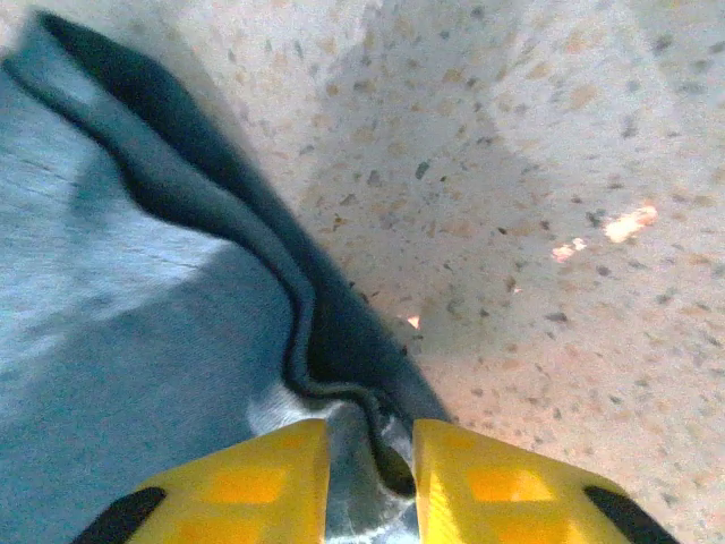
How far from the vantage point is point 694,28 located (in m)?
0.069

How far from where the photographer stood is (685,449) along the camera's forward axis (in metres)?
0.107

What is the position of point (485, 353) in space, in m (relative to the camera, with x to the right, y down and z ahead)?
(0.028, 0.018, 0.102)

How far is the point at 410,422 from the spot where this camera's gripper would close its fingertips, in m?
0.022

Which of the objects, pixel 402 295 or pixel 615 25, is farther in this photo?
pixel 402 295

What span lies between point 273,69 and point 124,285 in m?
0.056

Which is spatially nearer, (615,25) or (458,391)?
(615,25)

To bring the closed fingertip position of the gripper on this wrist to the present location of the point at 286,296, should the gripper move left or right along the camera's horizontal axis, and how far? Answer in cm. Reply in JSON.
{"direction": "left", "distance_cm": 1.8}

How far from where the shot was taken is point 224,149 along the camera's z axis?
88mm

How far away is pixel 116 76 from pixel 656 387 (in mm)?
131

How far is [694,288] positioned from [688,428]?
0.039 metres

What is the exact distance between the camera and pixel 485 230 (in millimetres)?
89

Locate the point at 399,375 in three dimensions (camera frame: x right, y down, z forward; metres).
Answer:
(0.009, 0.024, 0.108)

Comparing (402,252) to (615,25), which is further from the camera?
(402,252)

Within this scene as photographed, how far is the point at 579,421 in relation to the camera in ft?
0.352

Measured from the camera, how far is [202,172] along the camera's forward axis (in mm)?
88

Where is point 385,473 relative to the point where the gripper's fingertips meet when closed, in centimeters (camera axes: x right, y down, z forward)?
(0.3, 0.9, 0.6)

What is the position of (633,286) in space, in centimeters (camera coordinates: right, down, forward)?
(5.5, 0.2, 9.0)

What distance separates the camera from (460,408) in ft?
0.362

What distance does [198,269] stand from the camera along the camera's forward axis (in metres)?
0.092

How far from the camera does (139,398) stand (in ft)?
0.376

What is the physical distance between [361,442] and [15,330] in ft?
0.284

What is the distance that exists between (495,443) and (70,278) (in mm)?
93

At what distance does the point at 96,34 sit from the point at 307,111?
0.041m

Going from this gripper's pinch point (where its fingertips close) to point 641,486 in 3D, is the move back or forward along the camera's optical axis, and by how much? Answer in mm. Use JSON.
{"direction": "forward", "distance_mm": 22}
